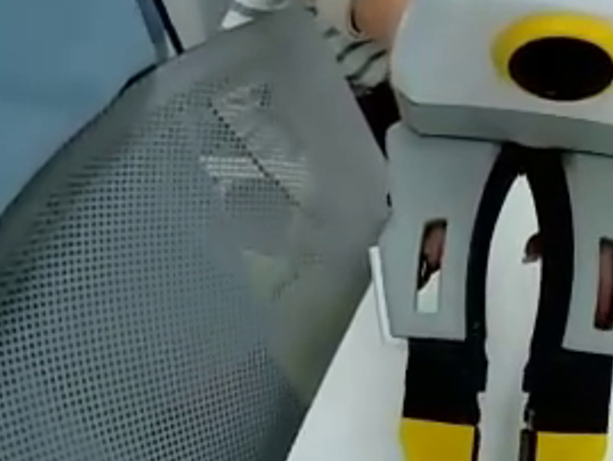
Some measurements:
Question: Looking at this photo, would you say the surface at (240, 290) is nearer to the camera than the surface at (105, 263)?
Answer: no

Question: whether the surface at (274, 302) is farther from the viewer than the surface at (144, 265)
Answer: yes

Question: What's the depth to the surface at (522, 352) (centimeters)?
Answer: 24

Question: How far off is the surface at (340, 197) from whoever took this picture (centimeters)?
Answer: 32

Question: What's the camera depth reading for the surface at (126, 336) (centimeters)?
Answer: 22

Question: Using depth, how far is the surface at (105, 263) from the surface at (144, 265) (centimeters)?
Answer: 2

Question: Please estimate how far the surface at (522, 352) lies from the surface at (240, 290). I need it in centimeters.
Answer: 16

